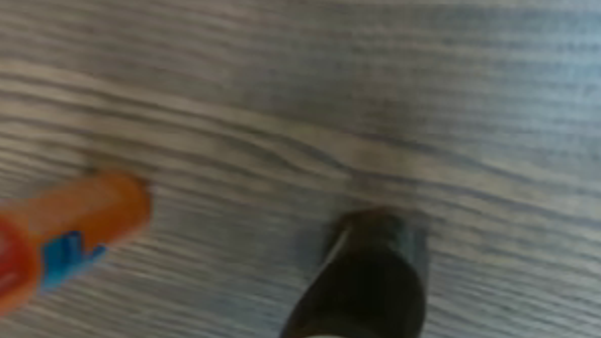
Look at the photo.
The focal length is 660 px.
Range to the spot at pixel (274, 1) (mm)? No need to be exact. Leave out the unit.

226

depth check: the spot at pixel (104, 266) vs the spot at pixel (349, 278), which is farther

spot at pixel (104, 266)

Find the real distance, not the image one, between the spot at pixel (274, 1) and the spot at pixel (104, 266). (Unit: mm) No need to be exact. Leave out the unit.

118

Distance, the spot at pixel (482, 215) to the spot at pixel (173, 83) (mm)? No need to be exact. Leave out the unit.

117

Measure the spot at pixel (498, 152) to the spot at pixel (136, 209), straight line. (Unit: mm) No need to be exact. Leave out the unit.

127

